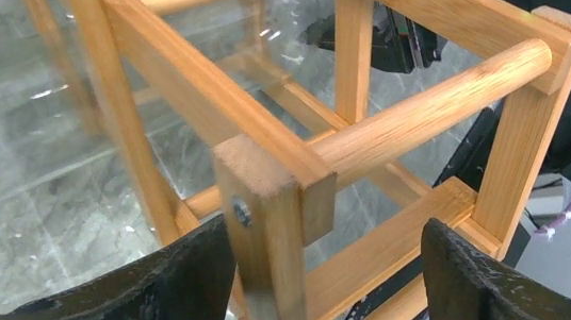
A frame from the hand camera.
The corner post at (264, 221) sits 6.0 cm from the gripper's fingertips.
